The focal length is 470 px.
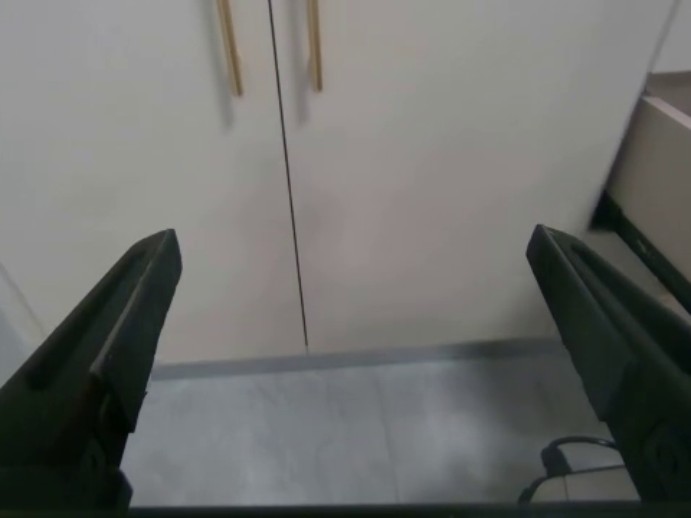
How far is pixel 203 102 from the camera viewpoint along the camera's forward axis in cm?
53.2

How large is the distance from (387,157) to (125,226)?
0.360m

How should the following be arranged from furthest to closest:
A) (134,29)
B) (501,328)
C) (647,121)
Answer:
(501,328), (647,121), (134,29)

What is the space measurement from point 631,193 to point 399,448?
0.513m

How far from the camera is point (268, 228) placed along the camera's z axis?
2.127 ft

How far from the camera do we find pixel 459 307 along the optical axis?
77.4 cm

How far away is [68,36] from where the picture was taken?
0.469 meters

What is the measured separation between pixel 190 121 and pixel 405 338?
49.7 cm

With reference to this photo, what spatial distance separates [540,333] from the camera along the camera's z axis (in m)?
0.816

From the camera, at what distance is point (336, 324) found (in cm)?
78.8

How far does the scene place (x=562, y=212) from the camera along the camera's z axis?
0.675 meters

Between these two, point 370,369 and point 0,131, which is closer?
point 0,131

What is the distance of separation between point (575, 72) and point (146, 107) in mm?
493

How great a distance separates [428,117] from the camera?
562 mm

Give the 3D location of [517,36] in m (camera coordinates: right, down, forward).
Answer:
(0.186, -0.241, 0.518)

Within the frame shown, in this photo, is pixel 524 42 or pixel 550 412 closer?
pixel 524 42

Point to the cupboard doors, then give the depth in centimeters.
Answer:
(294, 171), 59.1 centimeters

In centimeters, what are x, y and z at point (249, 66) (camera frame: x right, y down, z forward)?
(-10.6, -21.2, 51.4)
